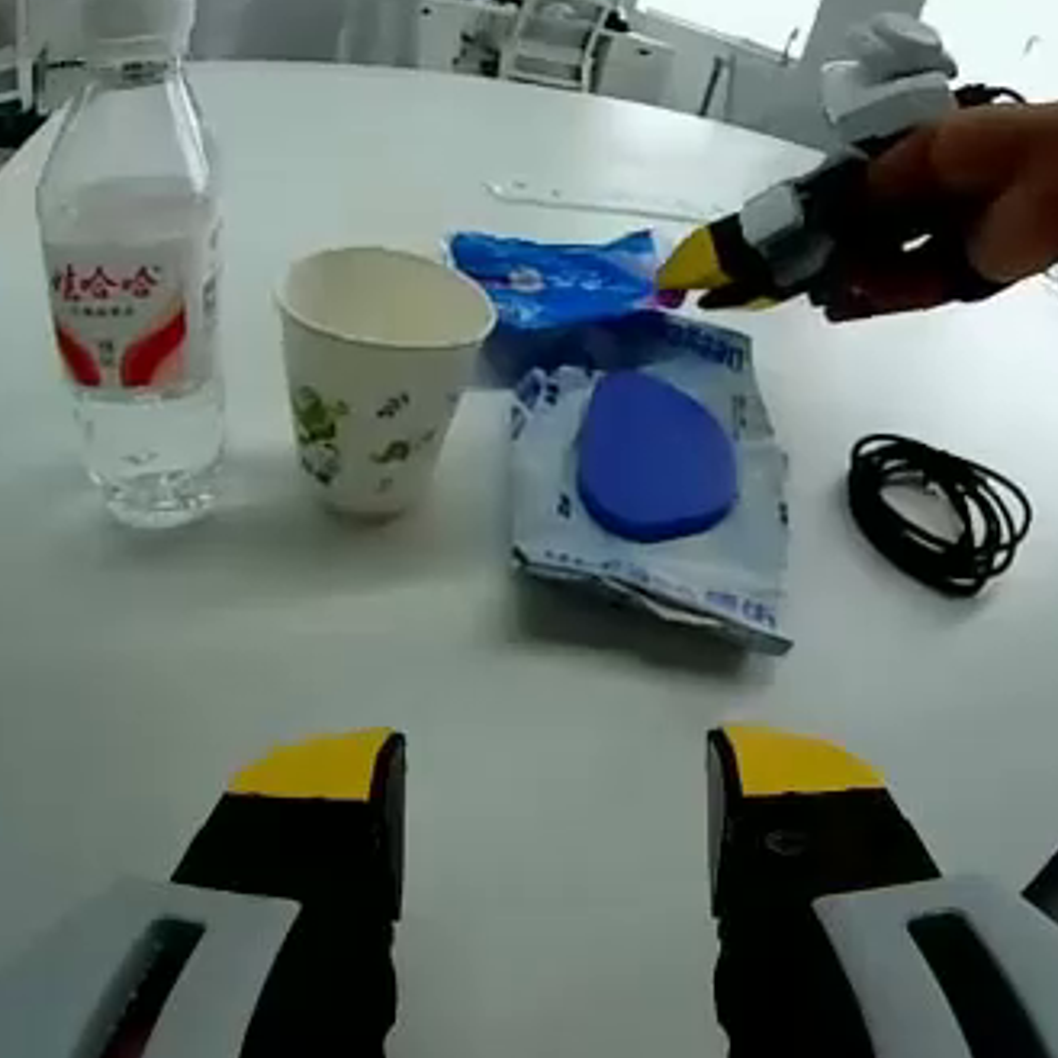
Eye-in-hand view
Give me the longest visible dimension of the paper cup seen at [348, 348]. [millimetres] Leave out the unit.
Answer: 91
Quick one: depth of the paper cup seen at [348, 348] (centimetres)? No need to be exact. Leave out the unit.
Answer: 19
